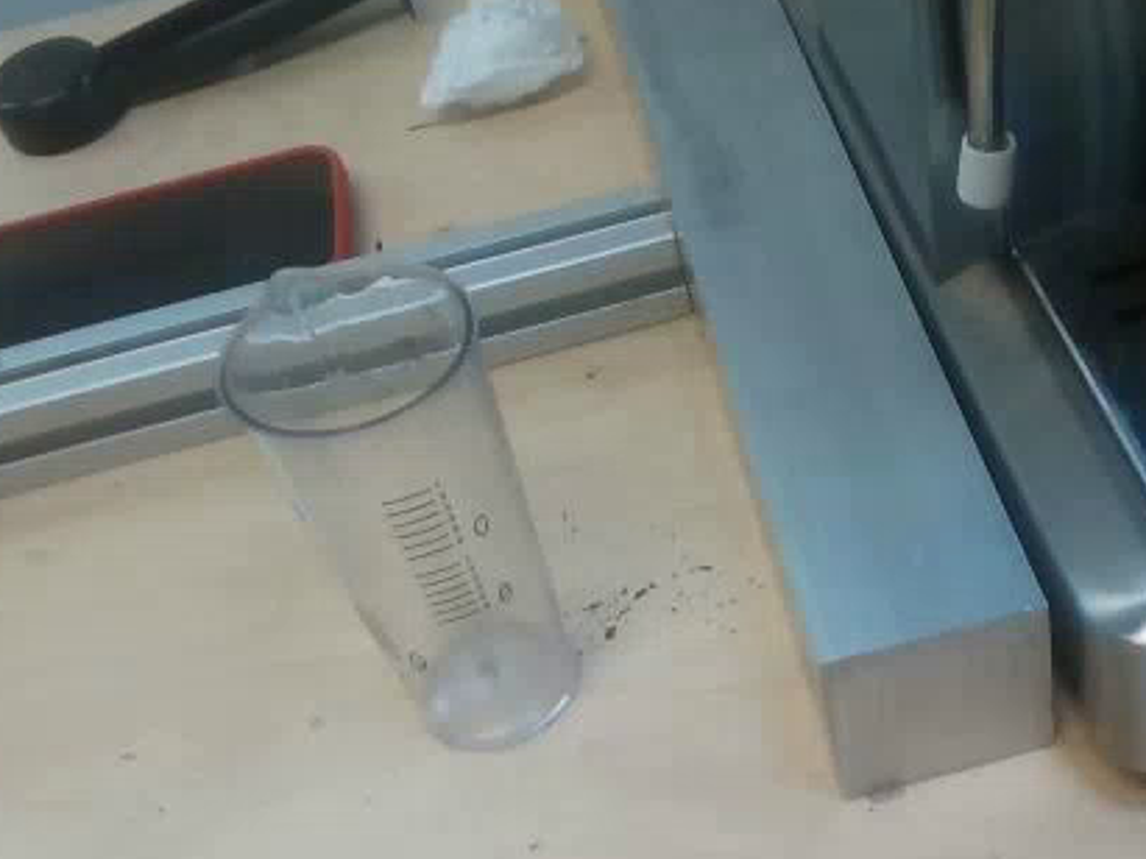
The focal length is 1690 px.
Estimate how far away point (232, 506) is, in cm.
48.7
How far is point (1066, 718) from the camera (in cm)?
39.5
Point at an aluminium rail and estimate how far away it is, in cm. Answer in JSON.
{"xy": [107, 377], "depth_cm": 49.7}
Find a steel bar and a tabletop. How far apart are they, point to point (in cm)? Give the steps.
Steel bar: pixel (821, 372), depth ≈ 41.2 cm
Tabletop: pixel (121, 734), depth ≈ 43.6 cm
Difference in the image plane ≈ 20.0 cm
Depth difference = 43.6 − 41.2 = 2.4 cm
Straight-line distance = √(difference in the image plane² + depth difference²) = √(20.0² + 2.4²) = 20.1 cm
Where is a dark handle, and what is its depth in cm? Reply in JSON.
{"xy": [179, 34], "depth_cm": 60.9}
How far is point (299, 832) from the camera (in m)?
0.408
